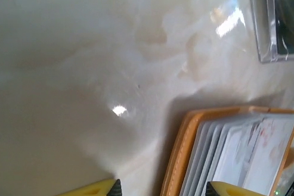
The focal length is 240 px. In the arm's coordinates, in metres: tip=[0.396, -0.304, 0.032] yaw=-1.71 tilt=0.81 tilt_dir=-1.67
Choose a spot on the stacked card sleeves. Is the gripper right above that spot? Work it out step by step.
Stacked card sleeves: pixel (236, 152)
Spot straight below the gripper: (140, 175)
Gap right in the image ~ 0.055 m
Gap up in the image ~ -0.006 m, after correcting for the viewing angle (in raw pixels, the point is above the landing spot)
Image right, in the arm's axes = (cos(yaw), sin(yaw)) = (cos(-1.71), sin(-1.71)) = (-0.139, -0.990)
Image up, in the arm's axes = (-sin(yaw), cos(yaw)) = (0.990, -0.139)
Move = gap right * image right + gap up * image up = 0.055 * (-0.139, -0.990) + (-0.006) * (0.990, -0.139) = (-0.014, -0.054) m
Target = tip + move = (0.396, -0.304) + (-0.014, -0.054) = (0.382, -0.358) m
Length of the move = sqrt((-0.014)**2 + (-0.054)**2) = 0.056 m
Lined up (within 0.02 m)? 0.056 >= 0.02, so no
